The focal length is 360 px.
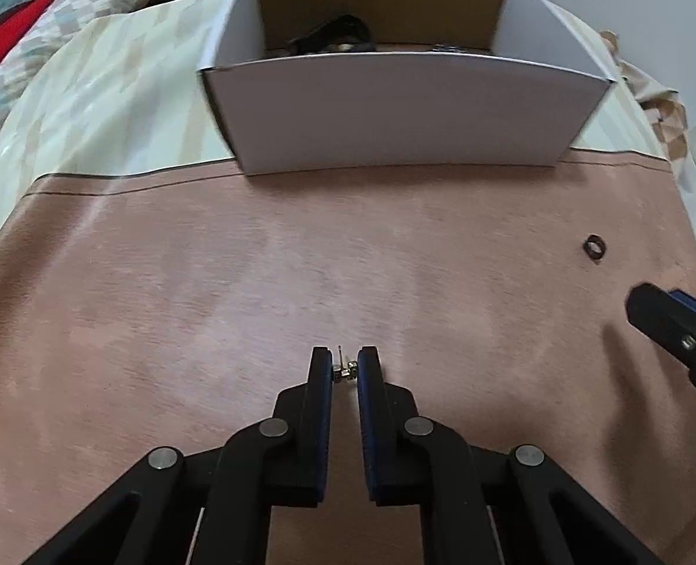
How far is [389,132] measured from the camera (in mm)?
151

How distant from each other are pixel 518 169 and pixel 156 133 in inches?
8.41

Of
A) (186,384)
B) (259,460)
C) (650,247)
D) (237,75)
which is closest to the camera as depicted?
(259,460)

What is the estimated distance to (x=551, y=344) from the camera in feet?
0.48

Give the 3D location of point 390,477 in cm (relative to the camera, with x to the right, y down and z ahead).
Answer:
(0.9, 4.0, 6.5)

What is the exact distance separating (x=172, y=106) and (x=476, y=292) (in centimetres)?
20.5

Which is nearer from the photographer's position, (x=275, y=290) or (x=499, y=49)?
(x=275, y=290)

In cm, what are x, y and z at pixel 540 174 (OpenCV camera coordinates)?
(11.1, -6.1, 17.8)

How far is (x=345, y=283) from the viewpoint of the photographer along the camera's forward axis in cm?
15.5

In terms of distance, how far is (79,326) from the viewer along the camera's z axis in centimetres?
14.4

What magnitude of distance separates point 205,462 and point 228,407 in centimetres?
7.3

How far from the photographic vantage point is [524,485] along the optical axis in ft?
0.18

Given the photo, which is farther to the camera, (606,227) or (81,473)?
(606,227)

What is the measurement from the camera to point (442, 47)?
8.33 inches

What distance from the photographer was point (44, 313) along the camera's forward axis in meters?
0.14

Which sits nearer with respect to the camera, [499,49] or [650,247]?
[650,247]

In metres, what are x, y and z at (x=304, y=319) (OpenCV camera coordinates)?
(-0.018, 0.016, 0.149)

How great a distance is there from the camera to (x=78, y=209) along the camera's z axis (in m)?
0.16

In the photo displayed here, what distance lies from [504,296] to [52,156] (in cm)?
29.7

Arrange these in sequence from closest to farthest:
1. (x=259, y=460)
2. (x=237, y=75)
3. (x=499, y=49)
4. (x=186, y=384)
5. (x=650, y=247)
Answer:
1. (x=259, y=460)
2. (x=237, y=75)
3. (x=186, y=384)
4. (x=650, y=247)
5. (x=499, y=49)

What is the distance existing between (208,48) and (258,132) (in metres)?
0.04

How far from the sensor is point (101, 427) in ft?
0.42

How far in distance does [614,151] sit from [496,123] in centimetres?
12.6
